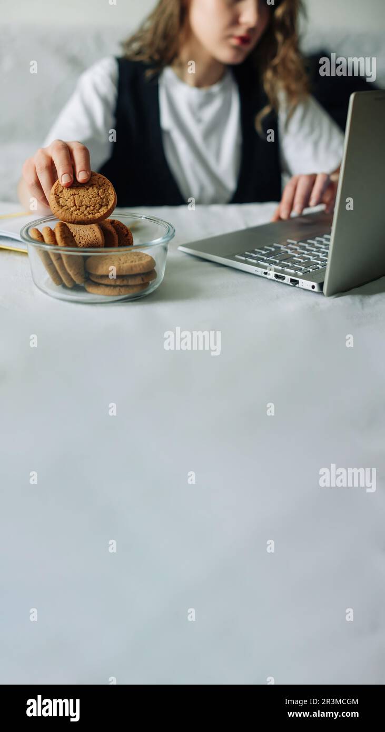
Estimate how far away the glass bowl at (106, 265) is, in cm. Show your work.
Edges: (21, 239), (174, 230)
Real size ≈ 15.0 cm
Size in the image = √((174 - 21)² + (239 - 230)²) = 153 px
Focal length ≈ 600 px
Depth = focal length × real size / size in the image = 600 × 15.0 / 153 = 58.8 cm
